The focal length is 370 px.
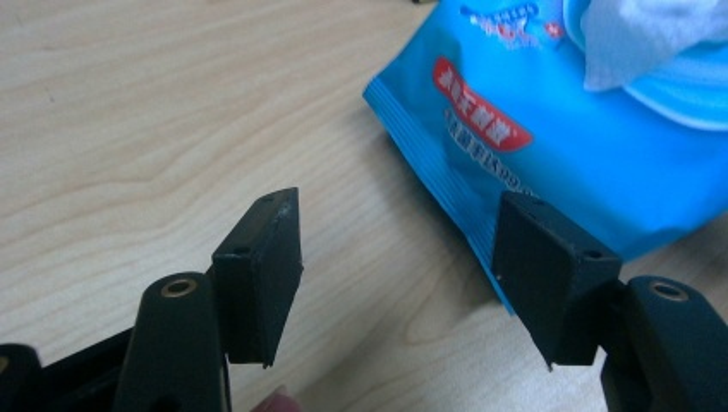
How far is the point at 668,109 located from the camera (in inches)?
4.10

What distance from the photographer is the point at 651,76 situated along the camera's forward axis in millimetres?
109

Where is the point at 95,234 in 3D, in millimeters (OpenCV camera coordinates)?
(-109, 11, 151)

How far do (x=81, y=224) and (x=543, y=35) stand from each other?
19.0 centimetres

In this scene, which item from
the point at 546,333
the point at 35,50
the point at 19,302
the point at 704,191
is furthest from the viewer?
the point at 35,50

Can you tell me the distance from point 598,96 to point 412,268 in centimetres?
8.7

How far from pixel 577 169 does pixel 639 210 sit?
18 mm

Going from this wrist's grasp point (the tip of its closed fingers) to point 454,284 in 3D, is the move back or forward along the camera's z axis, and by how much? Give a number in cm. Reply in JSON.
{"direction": "forward", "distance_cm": 3.5}

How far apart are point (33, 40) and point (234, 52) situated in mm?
109

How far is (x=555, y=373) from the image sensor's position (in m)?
0.14

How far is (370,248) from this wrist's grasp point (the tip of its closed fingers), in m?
0.04

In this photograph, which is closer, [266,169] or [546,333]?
[546,333]

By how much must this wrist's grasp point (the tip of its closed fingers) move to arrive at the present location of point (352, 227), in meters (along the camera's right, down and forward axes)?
(-0.014, 0.001, 0.045)

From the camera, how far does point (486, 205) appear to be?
132 millimetres

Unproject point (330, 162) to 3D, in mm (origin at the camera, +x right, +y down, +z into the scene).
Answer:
(-16, -21, 174)

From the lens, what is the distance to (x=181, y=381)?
0.160 feet

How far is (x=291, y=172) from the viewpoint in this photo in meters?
0.17

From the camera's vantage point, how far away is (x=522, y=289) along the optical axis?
3.34 inches

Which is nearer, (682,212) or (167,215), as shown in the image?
(682,212)

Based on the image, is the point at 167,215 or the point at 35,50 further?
the point at 35,50

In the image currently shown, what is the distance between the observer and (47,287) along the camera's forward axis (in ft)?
0.46

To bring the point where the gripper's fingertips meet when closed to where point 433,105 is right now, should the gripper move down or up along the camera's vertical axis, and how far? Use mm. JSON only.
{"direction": "up", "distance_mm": 46}

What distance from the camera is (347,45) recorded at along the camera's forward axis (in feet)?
0.70

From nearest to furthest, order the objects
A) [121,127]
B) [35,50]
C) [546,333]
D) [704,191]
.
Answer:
[546,333]
[704,191]
[121,127]
[35,50]

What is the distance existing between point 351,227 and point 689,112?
116 millimetres

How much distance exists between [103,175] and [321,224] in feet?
0.33

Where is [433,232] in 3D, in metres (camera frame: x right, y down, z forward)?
(0.030, 0.011, 0.159)
